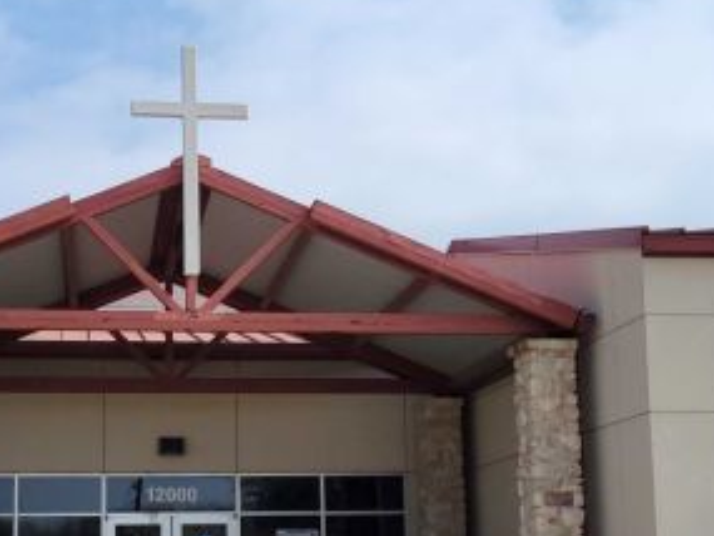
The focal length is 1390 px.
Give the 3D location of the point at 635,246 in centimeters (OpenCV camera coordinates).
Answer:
(272, -19, 1419)

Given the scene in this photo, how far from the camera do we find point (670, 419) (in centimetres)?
1377

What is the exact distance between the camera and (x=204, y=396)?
19967 millimetres

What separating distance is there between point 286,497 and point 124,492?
2374 mm

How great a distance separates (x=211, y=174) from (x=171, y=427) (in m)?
6.21

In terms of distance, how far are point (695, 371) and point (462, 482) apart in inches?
248

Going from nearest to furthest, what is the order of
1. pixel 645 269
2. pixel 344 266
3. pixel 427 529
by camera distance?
1. pixel 645 269
2. pixel 344 266
3. pixel 427 529

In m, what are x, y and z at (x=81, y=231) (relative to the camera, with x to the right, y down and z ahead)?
(-3.11, -0.42, 15.60)

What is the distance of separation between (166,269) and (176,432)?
8.17 ft

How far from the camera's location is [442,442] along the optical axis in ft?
64.9

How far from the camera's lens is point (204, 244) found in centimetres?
1771

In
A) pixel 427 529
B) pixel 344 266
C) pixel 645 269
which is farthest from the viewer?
pixel 427 529

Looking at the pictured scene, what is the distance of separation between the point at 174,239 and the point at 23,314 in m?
3.87

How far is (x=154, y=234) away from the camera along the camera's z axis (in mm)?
17168

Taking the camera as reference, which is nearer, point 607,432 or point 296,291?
point 607,432

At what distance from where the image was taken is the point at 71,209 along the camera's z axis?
1404 cm

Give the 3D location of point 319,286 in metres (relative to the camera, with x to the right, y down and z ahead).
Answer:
(-0.49, 0.25, 18.12)

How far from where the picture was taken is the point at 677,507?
1361cm

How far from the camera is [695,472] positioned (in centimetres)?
1370

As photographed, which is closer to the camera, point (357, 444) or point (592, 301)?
point (592, 301)

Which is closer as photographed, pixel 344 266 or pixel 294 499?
pixel 344 266

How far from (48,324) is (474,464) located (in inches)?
302

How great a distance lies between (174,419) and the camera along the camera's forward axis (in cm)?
1978
